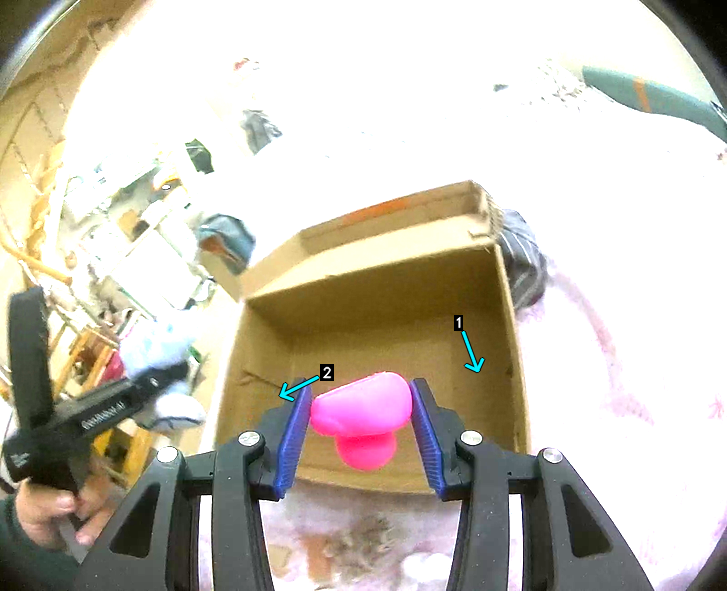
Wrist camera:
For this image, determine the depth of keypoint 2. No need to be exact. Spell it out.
thirty-five centimetres
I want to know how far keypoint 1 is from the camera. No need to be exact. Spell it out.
twenty-six centimetres
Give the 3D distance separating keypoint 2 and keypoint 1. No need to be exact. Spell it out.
twenty-four centimetres
